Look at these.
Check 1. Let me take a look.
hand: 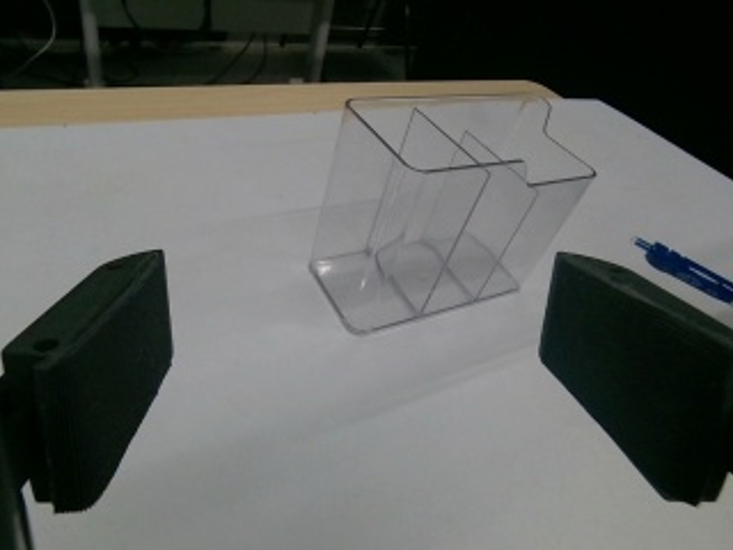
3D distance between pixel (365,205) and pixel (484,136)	10.4 cm.
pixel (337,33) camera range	229.4 cm.
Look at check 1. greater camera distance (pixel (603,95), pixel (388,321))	Pixel (603,95).
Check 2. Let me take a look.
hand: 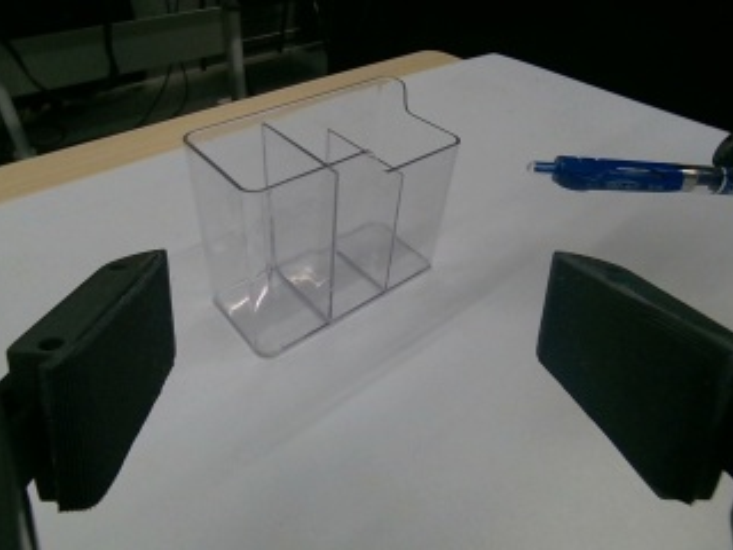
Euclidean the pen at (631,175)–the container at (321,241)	13.5 cm.
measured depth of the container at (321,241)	22.7 cm.
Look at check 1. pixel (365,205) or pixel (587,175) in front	Pixel (365,205).
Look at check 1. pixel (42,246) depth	24.9 cm.
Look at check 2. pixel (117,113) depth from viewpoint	181.2 cm.
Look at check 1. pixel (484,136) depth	29.0 cm.
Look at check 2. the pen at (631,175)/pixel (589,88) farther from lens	Pixel (589,88).
